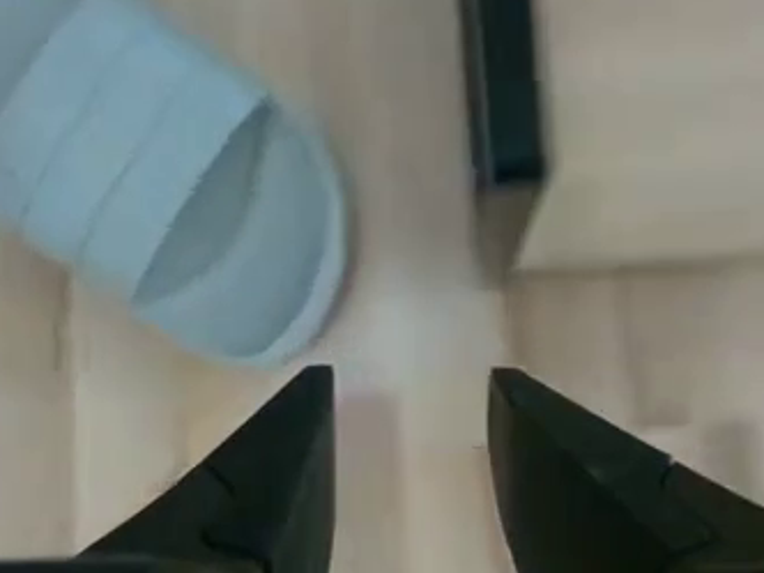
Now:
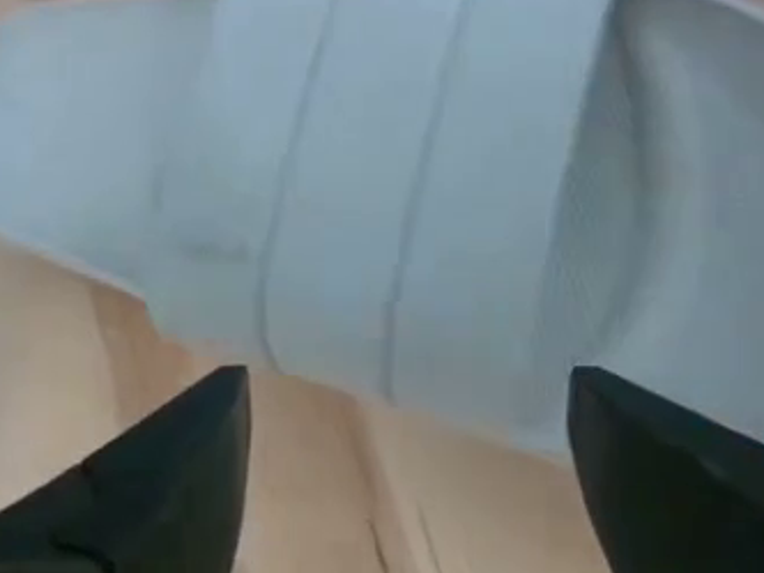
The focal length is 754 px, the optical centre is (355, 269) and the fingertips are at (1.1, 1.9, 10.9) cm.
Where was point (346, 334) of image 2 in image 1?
[63, 235]
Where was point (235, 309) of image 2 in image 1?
[12, 203]
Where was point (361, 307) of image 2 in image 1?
[74, 226]
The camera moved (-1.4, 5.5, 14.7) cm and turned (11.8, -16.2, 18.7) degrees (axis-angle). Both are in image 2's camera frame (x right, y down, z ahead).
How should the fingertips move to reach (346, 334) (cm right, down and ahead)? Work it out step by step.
Same point in image 1: (63, 235)
Lens distortion: small
Corrected for the turn = (63, 235) rotated by (-11.8, 16.2, -18.7) degrees = (312, 445)
Parallax in y = 445 - 334 = 111 px
Pixels from centre = 445 - 269 = 176 px
Depth = (focal length * move down - pixels from centre * move ahead) / parallax = (754 * 5.5 - 176 * 14.7) / 111 = (4147 - 2587.2) / 111 = 1559.8 / 111 = 14.1 cm
Right of the camera = (x - centre x) * depth / focal length = (346 - 355) * 14.1 / 754 = -0.2 cm
Down from the camera = (y - centre y) * depth / focal length = (334 - 269) * 14.1 / 754 = 1.2 cm
From the fingertips = (right, down, depth) - fingertips = (-0.2, 1.2, 14.1) - (1.1, 1.9, 10.9) = (-1.3, -0.7, 3.2) cm
Between the fingers? no
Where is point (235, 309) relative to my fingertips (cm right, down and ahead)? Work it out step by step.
Same point in image 1: (12, 203)
Lens distortion: small
Corrected for the turn = (12, 203) rotated by (-11.8, 16.2, -18.7) degrees = (261, 429)
Parallax in y = 429 - 309 = 120 px
Pixels from centre = 429 - 269 = 160 px
Depth = (focal length * move down - pixels from centre * move ahead) / parallax = (754 * 5.5 - 160 * 14.7) / 120 = (4147 - 2352) / 120 = 1795 / 120 = 15.0 cm
Right of the camera = (x - centre x) * depth / focal length = (235 - 355) * 15.0 / 754 = -2.4 cm
Down from the camera = (y - centre y) * depth / focal length = (309 - 269) * 15.0 / 754 = 0.8 cm
From the fingertips = (right, down, depth) - fingertips = (-2.4, 0.8, 15.0) - (1.1, 1.9, 10.9) = (-3.5, -1.1, 4.1) cm
Between the fingers? no
